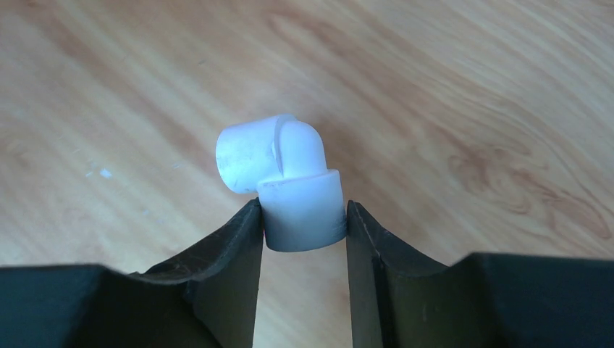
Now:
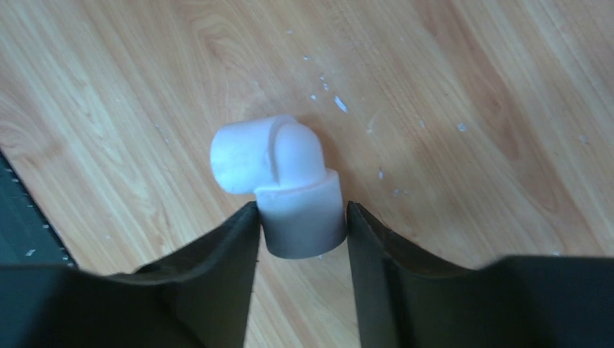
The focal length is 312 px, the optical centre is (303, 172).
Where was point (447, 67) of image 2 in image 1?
[154, 131]
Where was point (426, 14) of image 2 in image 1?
[131, 104]
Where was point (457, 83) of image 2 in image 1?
[163, 139]
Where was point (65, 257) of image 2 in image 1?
out of view
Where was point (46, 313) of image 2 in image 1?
on the gripper
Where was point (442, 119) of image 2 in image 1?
[164, 164]
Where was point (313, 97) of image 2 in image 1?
[89, 175]
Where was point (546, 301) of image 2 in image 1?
on the gripper
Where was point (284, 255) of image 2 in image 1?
moved
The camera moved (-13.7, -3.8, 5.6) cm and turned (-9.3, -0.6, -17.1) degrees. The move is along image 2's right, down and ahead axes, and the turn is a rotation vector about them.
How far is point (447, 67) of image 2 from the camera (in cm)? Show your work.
Same point in image 1: (154, 131)
Lens distortion: small
Without the rotation = (154, 131) rotated by (9.3, 0.6, 17.1) degrees = (178, 35)
Shift in x = 178 − 447 = -269 px
Pixels from centre = 178 − 303 = -125 px
Depth = (focal length × move right − pixels from centre × move ahead) ÷ shift = (312 × (-13.7) − (-125) × 5.6) ÷ (-269) = (-4274.4 − (-700)) ÷ (-269) = -3574.4 ÷ (-269) = 13.3 cm
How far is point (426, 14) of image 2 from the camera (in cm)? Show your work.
Same point in image 1: (131, 104)
Lens distortion: small
Without the rotation = (131, 104) rotated by (9.3, 0.6, 17.1) degrees = (161, -1)
Shift in x = 161 − 426 = -265 px
Pixels from centre = 161 − 303 = -142 px
Depth = (focal length × move right − pixels from centre × move ahead) ÷ shift = (312 × (-13.7) − (-142) × 5.6) ÷ (-265) = (-4274.4 − (-795.2)) ÷ (-265) = -3479.2 ÷ (-265) = 13.1 cm
